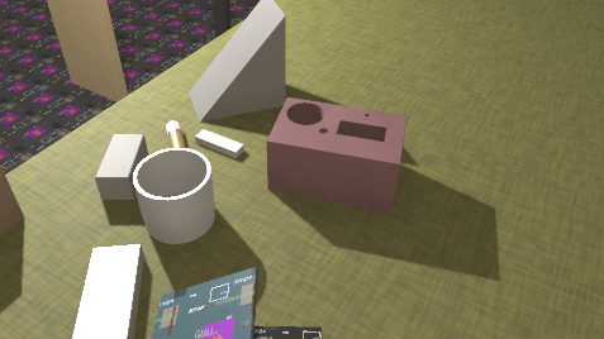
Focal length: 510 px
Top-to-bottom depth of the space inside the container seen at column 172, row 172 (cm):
5.8
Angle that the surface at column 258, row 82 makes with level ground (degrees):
90
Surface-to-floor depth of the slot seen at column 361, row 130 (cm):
1.6
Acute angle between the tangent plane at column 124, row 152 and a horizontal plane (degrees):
0
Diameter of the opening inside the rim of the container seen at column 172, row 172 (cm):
6.8
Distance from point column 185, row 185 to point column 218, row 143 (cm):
8.3
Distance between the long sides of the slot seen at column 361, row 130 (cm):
2.5
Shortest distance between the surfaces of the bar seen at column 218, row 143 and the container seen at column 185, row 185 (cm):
7.1
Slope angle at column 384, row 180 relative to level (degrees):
90
